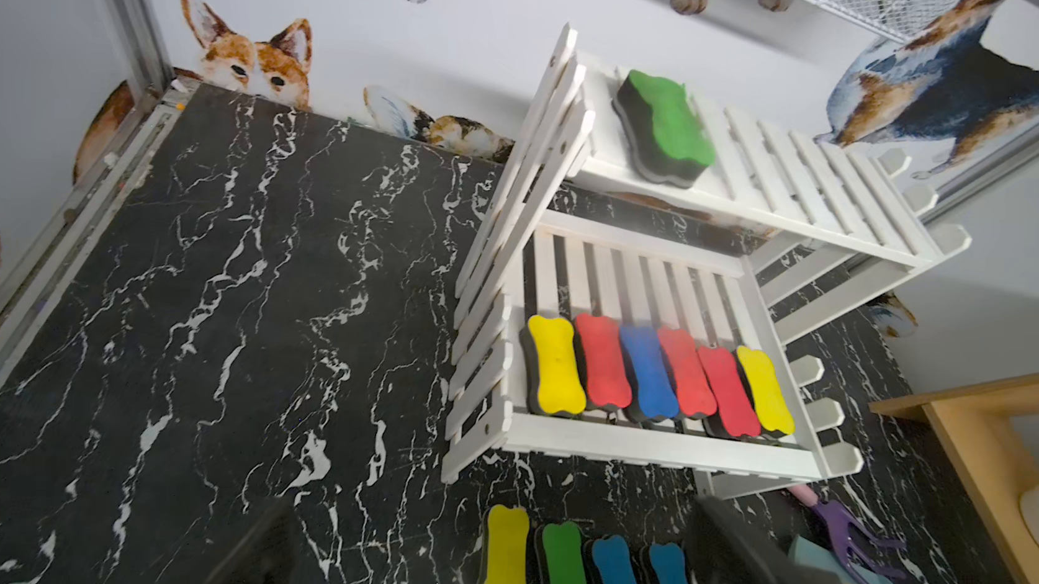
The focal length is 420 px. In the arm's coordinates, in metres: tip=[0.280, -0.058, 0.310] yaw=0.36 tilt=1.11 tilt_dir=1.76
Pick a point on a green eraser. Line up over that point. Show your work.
Green eraser: at (663, 126)
Where the gripper would land: (371, 573)
Offset right in the image ≈ 0.095 m
Offset up in the image ≈ 0.178 m
Image right, in the arm's axes = (cos(yaw), sin(yaw)) = (cos(0.36), sin(0.36)) = (0.936, 0.352)
Image up, in the arm's axes = (-sin(yaw), cos(yaw)) = (-0.352, 0.936)
Move = offset right × image right + offset up × image up = 0.095 × (0.936, 0.352) + 0.178 × (-0.352, 0.936) = (0.026, 0.200) m
New position = tip + move = (0.280, -0.058) + (0.026, 0.200) = (0.306, 0.142) m
Length of the move = √(0.026² + 0.200²) = 0.202 m
Lined up already (within 0.02 m)? 0.202 ≥ 0.02, so no
